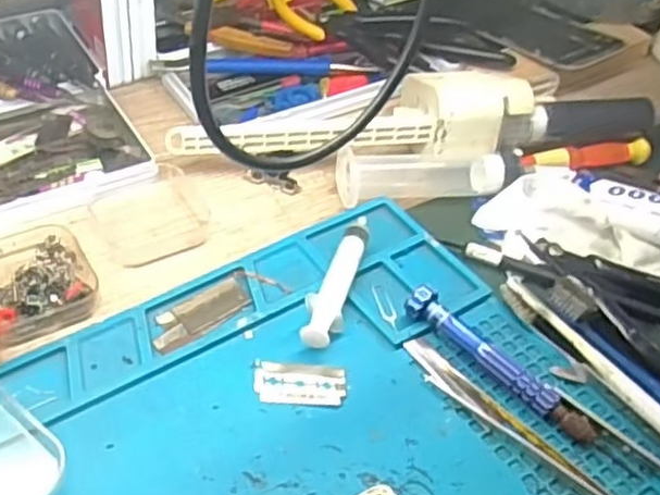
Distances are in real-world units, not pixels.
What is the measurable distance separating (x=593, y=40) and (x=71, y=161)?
38.9 cm

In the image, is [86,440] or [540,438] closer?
[86,440]

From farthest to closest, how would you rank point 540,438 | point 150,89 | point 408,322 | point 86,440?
point 150,89 → point 408,322 → point 540,438 → point 86,440

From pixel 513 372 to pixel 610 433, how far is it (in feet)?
0.16

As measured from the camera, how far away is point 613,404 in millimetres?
360

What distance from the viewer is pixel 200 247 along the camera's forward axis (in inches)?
16.06

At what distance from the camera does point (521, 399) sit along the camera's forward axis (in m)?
0.35

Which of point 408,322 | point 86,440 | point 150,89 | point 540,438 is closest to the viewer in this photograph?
point 86,440

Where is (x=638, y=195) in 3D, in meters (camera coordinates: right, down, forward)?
(0.174, -0.029, 0.453)

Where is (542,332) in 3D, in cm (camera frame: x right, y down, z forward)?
(10.3, 4.3, 38.2)

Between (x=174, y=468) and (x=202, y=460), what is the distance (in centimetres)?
1.3

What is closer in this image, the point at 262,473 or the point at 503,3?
the point at 262,473

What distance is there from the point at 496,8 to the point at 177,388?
1.471 feet

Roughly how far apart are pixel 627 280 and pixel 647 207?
0.05 metres

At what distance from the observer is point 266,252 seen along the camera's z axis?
0.40 m

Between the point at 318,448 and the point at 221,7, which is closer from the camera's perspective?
the point at 318,448

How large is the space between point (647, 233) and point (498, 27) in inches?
10.21

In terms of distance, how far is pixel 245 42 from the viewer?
1.720ft

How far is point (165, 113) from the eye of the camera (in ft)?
1.61

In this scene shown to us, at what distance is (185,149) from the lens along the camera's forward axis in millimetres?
427

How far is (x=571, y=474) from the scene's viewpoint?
330 millimetres

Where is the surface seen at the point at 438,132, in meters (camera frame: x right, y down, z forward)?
(0.063, -0.069, 0.457)

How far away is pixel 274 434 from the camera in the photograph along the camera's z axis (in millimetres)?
325
